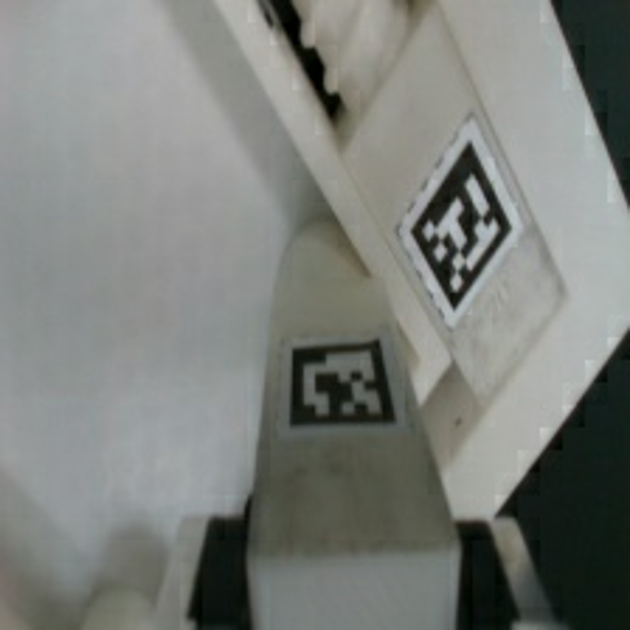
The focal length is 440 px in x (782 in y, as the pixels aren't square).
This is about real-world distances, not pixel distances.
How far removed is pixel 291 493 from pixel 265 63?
0.207 ft

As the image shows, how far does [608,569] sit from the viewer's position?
0.628ft

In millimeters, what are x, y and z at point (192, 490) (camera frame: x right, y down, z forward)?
(-47, 38, 164)

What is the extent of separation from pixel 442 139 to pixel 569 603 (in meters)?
0.15

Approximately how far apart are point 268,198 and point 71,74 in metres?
0.06

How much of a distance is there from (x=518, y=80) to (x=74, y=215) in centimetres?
12.9

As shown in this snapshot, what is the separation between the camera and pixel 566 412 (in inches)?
5.32

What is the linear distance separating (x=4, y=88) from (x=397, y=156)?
113mm

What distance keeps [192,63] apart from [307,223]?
43 millimetres

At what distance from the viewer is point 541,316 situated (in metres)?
0.13

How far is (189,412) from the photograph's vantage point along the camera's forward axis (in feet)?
0.51

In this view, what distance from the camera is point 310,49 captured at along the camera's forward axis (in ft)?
0.43

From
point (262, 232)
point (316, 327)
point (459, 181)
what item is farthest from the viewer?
point (262, 232)

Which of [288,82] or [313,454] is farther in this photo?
[288,82]

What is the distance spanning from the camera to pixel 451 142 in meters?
0.11

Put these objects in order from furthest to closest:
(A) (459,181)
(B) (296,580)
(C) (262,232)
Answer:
(C) (262,232)
(A) (459,181)
(B) (296,580)

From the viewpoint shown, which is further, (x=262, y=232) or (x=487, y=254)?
(x=262, y=232)

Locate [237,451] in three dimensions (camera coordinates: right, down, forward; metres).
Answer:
(-0.030, 0.029, 0.162)

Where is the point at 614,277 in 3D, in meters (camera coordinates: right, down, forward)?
(0.083, -0.005, 0.126)

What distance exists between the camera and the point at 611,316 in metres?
0.13

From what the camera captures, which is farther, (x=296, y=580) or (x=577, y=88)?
(x=577, y=88)

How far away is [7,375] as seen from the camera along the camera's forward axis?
0.486 ft

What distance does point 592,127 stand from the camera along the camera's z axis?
115 mm
